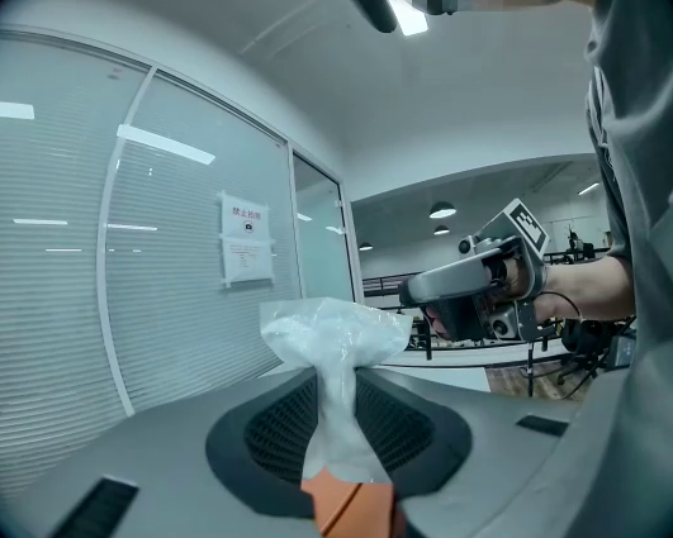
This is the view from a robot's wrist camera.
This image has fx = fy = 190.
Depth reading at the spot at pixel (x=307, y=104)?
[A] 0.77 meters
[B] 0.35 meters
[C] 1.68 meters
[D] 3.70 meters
[C] 1.68 meters
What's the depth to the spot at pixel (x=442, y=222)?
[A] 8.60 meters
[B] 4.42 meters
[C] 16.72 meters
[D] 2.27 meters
[B] 4.42 meters
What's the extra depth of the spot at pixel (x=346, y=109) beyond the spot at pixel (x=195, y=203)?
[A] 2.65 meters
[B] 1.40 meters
[B] 1.40 meters
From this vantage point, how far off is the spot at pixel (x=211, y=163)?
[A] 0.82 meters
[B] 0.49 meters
[A] 0.82 meters
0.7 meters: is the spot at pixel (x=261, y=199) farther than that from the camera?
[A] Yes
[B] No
[A] Yes
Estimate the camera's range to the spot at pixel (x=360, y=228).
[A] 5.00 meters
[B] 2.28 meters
[A] 5.00 meters
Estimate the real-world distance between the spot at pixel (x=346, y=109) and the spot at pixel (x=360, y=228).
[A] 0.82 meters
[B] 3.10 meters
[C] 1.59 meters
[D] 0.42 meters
[B] 3.10 meters
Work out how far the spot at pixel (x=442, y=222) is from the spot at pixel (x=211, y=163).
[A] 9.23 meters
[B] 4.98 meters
[B] 4.98 meters
